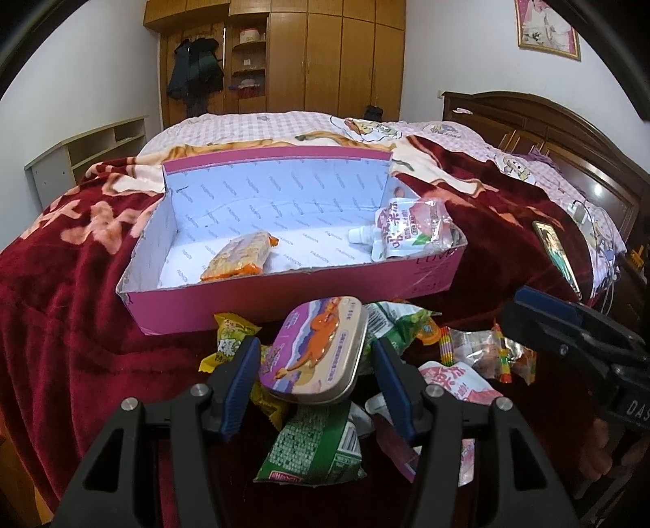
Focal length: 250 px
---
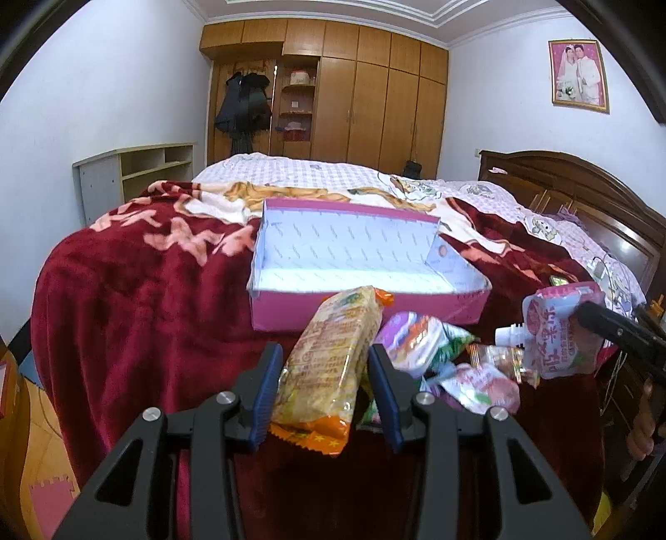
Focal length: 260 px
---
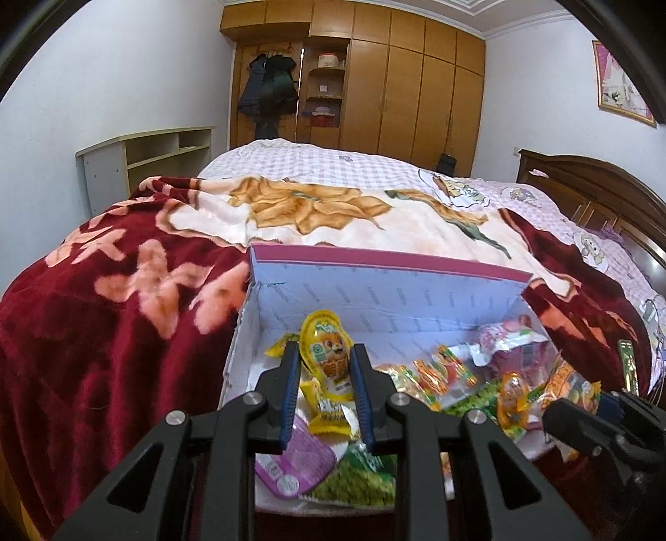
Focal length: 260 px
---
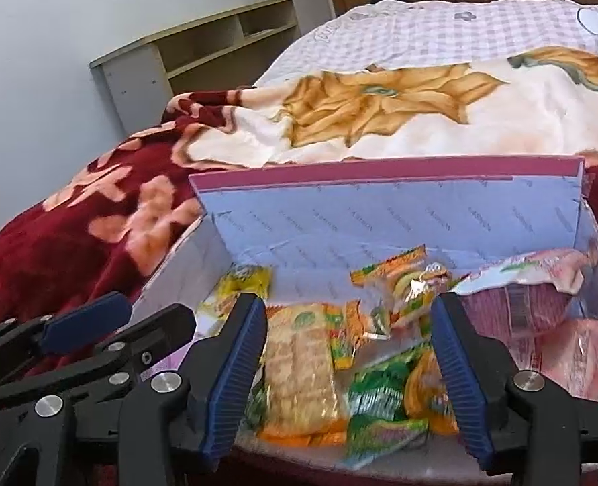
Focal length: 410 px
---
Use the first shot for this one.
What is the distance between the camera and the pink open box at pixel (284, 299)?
16.3 centimeters
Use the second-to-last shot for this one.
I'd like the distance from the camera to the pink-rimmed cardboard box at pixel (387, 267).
19.8 centimeters
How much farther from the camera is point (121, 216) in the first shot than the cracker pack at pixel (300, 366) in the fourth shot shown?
6.5 centimeters
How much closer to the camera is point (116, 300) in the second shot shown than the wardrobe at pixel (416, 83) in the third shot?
175.2 centimeters
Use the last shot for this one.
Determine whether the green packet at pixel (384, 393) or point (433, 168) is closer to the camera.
The green packet at pixel (384, 393)
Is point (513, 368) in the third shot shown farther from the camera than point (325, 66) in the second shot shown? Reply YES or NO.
NO
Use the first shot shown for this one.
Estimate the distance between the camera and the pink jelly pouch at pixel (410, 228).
21.5 centimeters
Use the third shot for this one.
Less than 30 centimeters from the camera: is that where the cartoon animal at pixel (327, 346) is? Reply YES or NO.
YES
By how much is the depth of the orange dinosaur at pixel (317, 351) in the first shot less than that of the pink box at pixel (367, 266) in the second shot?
27.2 centimeters
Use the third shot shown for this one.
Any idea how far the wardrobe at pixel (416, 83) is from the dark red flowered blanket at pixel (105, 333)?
309.5 centimeters
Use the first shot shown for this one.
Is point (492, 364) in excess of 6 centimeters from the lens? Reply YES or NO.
YES
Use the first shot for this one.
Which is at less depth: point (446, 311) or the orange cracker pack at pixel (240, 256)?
The orange cracker pack at pixel (240, 256)
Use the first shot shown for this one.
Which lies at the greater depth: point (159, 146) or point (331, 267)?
Point (159, 146)
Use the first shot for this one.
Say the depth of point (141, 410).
6.0 centimeters
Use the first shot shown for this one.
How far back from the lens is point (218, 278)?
15.4 centimeters
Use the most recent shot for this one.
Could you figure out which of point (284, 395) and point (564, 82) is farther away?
Point (564, 82)
